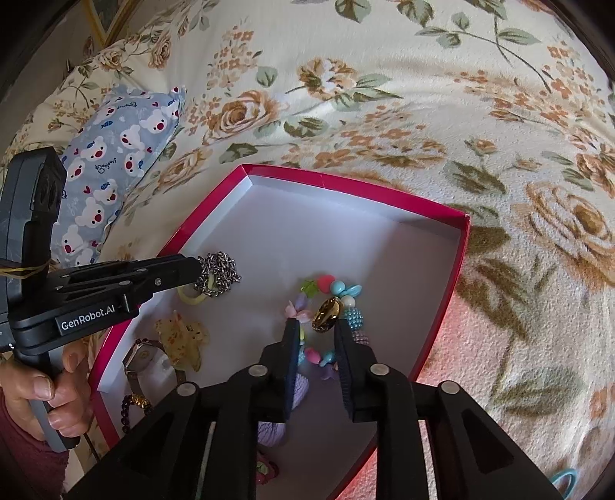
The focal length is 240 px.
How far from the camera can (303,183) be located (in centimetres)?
19.5

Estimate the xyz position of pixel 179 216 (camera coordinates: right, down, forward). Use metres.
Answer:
(-0.178, -0.063, 0.277)

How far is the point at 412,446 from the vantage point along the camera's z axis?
1.66 inches

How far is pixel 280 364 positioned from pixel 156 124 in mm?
649

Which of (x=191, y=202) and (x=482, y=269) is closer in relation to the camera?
(x=482, y=269)

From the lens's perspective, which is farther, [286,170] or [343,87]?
[343,87]

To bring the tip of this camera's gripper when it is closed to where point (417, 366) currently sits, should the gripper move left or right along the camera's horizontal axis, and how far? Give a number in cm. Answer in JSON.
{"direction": "right", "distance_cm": 4.7}

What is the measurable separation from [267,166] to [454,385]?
215 mm

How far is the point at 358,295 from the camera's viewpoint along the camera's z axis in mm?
143

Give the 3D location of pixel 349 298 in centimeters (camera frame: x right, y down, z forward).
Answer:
(2.2, 2.1, 13.7)

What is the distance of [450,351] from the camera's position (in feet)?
0.370

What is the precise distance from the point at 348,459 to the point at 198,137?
0.574m

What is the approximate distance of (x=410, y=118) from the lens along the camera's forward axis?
244mm

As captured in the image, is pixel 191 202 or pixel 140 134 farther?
pixel 140 134

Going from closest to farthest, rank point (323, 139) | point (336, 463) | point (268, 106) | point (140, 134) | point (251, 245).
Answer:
point (336, 463) < point (251, 245) < point (323, 139) < point (268, 106) < point (140, 134)

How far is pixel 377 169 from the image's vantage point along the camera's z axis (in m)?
0.215

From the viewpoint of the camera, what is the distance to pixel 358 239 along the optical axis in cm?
16.6

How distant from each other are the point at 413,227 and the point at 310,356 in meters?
0.110

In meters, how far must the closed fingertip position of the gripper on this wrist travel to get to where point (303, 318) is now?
0.013

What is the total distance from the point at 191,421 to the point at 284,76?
0.459 meters

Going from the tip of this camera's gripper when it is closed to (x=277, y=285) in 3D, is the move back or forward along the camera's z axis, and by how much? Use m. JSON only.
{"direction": "forward", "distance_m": 0.034}

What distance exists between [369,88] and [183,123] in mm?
438

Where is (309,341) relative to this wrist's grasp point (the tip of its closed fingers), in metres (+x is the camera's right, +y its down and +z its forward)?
(-0.003, 0.009, 0.003)

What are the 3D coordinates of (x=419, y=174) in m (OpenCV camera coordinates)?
(0.099, -0.082, 0.193)

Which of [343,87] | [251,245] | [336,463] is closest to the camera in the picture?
[336,463]

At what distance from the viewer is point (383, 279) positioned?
0.144m

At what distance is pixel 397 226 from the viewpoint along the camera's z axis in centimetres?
16.1
